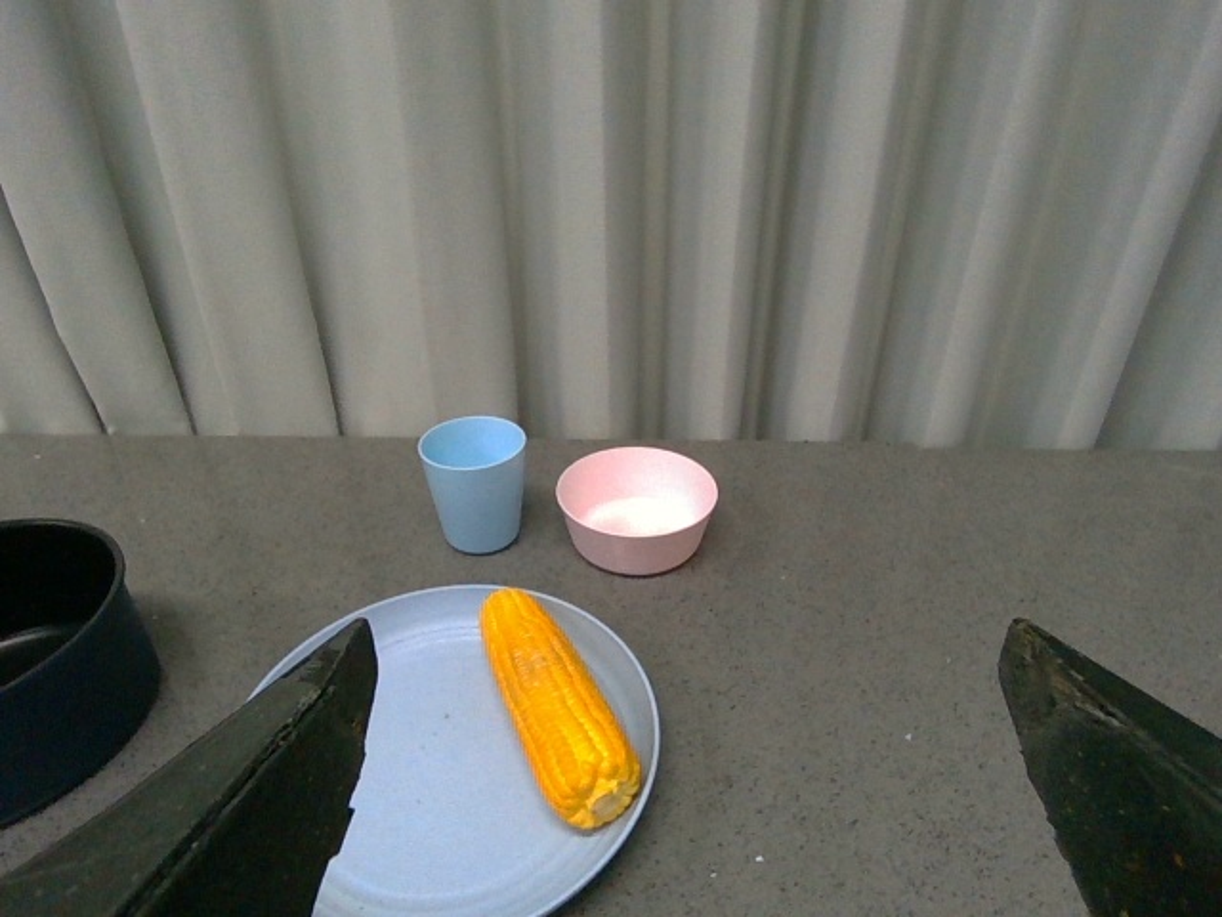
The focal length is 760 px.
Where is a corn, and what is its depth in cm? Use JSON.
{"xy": [583, 759], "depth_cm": 35.5}
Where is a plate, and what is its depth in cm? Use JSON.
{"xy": [455, 835], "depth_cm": 37.2}
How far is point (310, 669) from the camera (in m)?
0.086
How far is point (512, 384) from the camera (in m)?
0.722
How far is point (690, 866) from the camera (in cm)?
36.1
